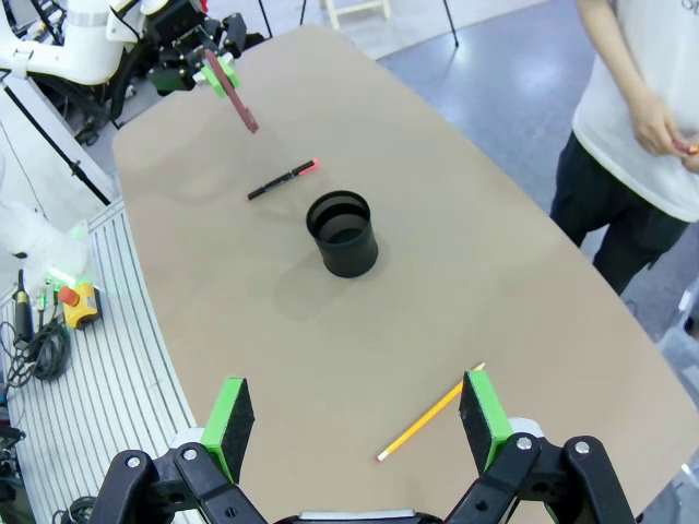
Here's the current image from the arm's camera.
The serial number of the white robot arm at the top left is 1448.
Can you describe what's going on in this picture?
A robot gripper reaches over a tan table with a few small items on it, while another robot arm holds a reddish-brown object and a person in a white shirt stands nearby.
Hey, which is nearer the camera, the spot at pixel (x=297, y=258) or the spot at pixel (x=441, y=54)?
spot at pixel (x=297, y=258)
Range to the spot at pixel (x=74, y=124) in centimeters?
247.0
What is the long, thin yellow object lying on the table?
It is a pencil.
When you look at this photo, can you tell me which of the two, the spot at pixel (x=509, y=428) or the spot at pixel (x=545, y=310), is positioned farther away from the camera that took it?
spot at pixel (x=545, y=310)
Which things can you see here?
Black cup, marker, pencil, table, robot arms, grippers, cables, person
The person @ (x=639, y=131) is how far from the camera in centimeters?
46.1
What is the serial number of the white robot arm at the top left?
1448
